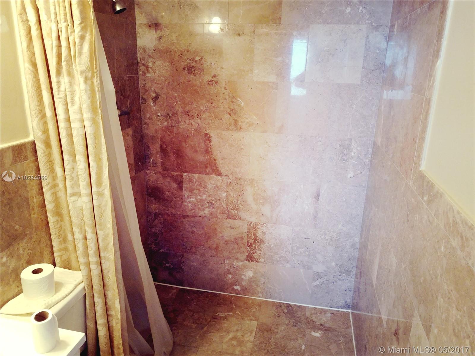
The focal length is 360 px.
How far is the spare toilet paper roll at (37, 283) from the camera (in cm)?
143.1
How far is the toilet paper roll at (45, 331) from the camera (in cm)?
98.5
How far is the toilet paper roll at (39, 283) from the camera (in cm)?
143.1
